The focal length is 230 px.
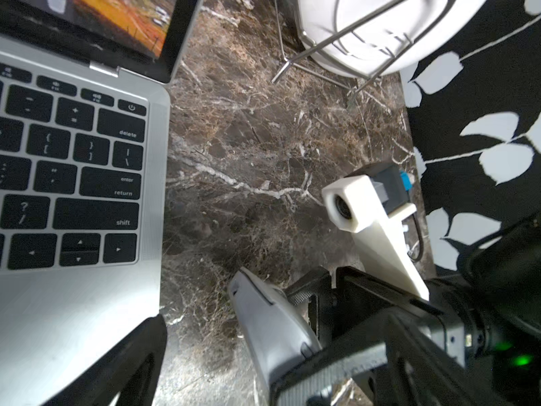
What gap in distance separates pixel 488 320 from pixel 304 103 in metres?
0.259

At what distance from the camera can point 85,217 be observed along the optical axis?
0.135 meters

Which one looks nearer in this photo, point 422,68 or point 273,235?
point 273,235

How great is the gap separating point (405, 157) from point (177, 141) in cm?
47.8

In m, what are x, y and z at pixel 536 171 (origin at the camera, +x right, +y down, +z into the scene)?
(0.514, -0.056, 0.429)

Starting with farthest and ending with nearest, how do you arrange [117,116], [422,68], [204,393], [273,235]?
1. [422,68]
2. [273,235]
3. [204,393]
4. [117,116]

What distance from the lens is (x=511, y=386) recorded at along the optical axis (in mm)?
144

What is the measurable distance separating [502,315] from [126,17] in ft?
0.911

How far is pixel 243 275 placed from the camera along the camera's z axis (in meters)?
0.131

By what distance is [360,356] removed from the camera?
103 millimetres

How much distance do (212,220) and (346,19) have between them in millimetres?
233

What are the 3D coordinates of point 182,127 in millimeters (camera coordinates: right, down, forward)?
(-72, -58, 186)

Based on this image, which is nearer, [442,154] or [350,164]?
[350,164]

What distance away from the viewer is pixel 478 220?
49.8 centimetres

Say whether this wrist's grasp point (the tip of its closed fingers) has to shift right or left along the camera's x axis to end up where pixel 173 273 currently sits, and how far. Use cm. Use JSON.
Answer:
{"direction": "left", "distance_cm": 7.3}

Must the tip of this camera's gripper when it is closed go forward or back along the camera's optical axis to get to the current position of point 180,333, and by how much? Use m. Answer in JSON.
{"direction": "forward", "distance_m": 0.071}

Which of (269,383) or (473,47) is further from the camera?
(473,47)

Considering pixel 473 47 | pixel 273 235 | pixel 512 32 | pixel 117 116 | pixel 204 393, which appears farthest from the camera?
pixel 473 47

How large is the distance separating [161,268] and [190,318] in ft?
0.137

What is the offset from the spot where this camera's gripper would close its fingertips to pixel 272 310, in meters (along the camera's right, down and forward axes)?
(-0.001, 0.002, 0.018)

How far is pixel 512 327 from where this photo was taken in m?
0.140

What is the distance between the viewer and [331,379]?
0.103 m

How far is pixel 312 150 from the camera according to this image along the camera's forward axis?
28.8 centimetres

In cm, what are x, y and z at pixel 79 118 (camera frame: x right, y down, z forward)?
(-11.6, -4.8, 13.8)

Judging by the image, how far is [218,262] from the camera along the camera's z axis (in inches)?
7.56

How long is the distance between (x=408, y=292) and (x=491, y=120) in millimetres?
555

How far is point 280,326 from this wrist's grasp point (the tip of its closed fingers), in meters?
0.017
